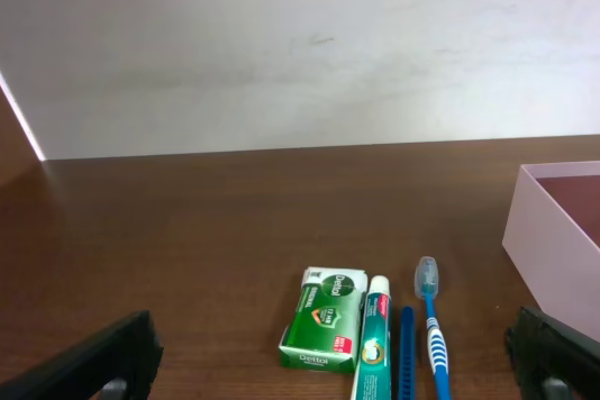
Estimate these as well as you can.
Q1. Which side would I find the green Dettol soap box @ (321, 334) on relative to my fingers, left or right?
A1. left

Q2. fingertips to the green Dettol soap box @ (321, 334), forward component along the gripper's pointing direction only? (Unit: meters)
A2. 0.13 m

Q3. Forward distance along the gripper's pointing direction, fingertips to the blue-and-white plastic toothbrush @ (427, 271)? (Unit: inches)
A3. 8 in

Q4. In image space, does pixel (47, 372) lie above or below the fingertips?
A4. below

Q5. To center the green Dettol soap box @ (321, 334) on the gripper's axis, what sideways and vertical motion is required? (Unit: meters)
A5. 0.01 m left, 0.13 m down

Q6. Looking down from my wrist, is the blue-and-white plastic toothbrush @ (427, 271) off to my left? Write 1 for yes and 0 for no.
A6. 0

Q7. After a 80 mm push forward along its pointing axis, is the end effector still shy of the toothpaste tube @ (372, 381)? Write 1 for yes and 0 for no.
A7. 1

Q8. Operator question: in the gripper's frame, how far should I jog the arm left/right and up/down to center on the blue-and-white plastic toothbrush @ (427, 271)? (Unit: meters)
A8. 0.08 m right, 0.13 m down

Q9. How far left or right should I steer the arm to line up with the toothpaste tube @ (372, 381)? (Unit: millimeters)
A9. 25 mm right

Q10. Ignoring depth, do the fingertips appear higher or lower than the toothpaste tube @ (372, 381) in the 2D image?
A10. higher

